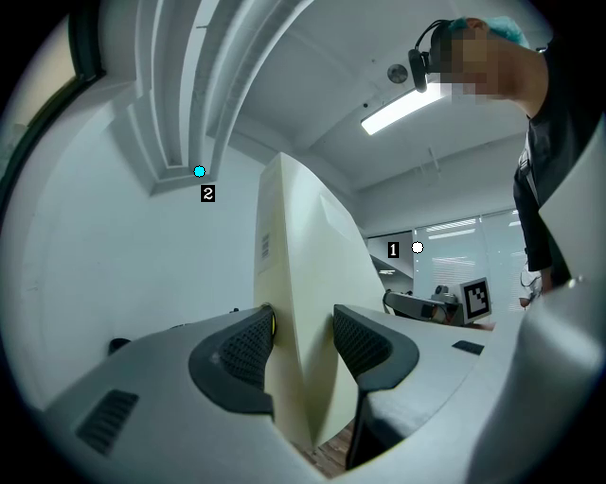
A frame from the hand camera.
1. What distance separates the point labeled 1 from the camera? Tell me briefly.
The camera is 1.99 m from the point labeled 1.
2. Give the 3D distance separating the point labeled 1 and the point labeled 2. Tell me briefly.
The distance is about 3.22 m.
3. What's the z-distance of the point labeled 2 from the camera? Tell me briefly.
1.30 m from the camera.
